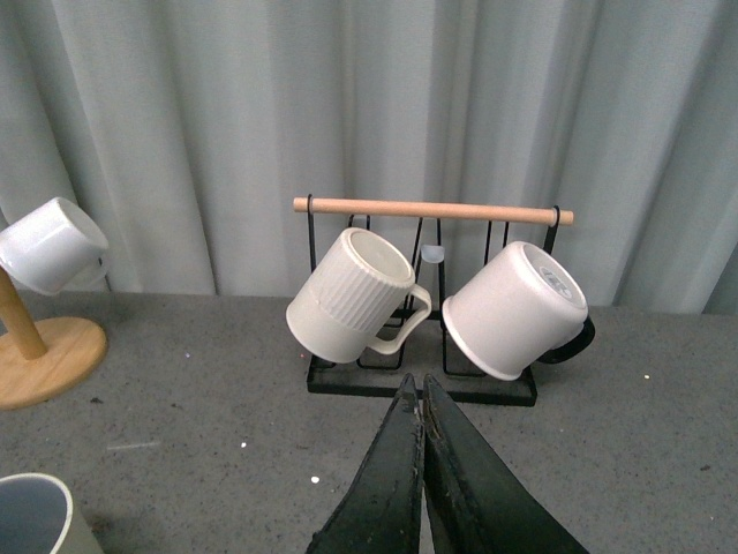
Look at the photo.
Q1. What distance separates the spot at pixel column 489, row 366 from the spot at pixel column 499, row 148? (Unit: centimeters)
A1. About 25.8 centimeters, straight-line.

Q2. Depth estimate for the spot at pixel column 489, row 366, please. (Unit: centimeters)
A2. 37.9 centimeters.

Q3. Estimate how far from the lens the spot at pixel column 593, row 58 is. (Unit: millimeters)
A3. About 471 millimeters from the camera.

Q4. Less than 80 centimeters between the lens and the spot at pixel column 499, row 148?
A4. yep

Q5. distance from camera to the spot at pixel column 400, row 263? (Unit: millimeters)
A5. Close to 406 millimeters.

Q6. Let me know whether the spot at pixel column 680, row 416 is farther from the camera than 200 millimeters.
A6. yep

